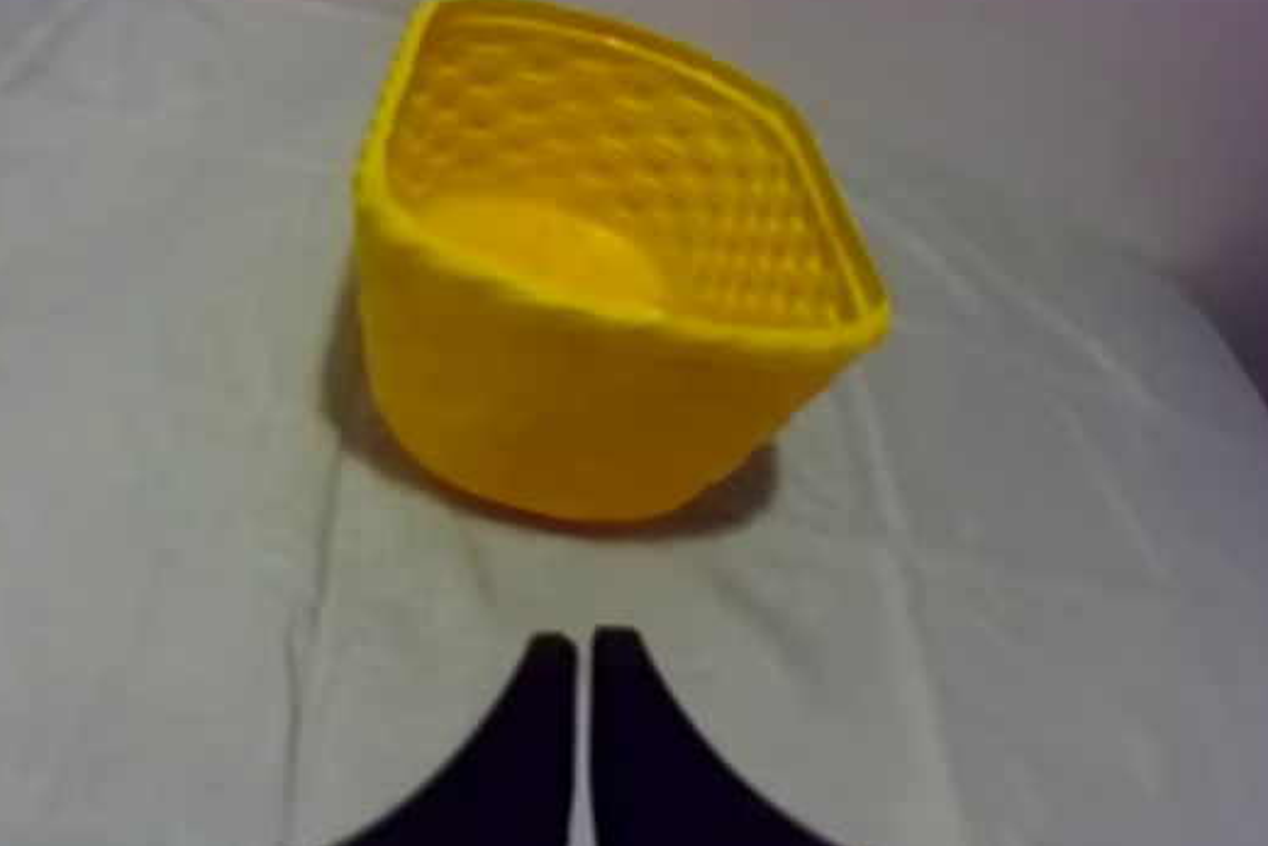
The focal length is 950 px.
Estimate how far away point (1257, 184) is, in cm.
67.5
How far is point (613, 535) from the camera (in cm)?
34.3
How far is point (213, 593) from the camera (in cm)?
27.3
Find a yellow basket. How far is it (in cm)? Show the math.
Location: (598, 354)
Edges: (356, 194), (849, 359)
Span in pixels = sqrt((849 - 356)**2 + (359 - 194)**2) = 520 px
Physical span ~ 15.4 cm
Distance = focal length * physical span / span in pixels = 950 * 15.4 / 520 = 28.1 cm
